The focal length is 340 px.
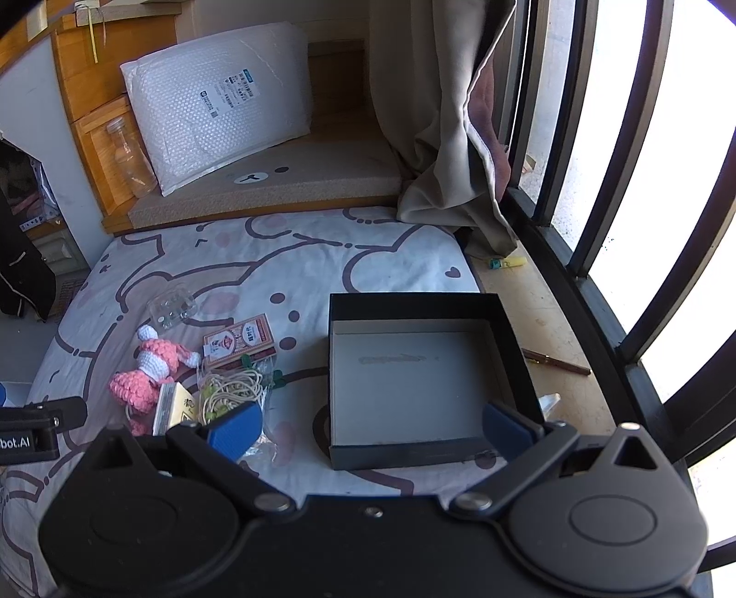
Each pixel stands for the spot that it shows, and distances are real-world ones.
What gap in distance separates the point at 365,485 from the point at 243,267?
0.371 meters

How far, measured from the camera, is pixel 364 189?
0.587 m

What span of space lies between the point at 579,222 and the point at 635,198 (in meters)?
0.128

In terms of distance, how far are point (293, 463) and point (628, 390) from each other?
14.84 inches

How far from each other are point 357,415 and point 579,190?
434mm

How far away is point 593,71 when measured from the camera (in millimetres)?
297

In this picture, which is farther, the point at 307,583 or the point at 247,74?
the point at 247,74

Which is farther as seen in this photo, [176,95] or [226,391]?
[176,95]

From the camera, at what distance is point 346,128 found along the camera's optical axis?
0.769 m

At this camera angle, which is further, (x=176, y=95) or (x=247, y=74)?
(x=247, y=74)

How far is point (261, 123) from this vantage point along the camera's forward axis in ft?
2.114

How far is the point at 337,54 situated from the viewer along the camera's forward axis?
757mm

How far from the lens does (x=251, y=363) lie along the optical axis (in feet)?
1.233

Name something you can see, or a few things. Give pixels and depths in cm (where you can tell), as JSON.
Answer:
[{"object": "clear plastic case", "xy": [170, 308]}, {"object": "pink crochet doll", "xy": [147, 373], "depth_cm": 32.8}, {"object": "white stick-shaped box", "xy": [168, 407], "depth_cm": 28.8}, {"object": "empty black box", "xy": [414, 382], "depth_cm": 37.8}, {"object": "card deck box", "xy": [239, 341], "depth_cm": 38.4}]

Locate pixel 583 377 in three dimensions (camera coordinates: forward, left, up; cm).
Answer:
(44.1, -31.4, -8.8)

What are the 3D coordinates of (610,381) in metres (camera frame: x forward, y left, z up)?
(0.338, -0.284, -0.075)

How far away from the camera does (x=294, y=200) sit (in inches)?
23.02

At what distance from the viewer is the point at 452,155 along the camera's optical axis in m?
0.468
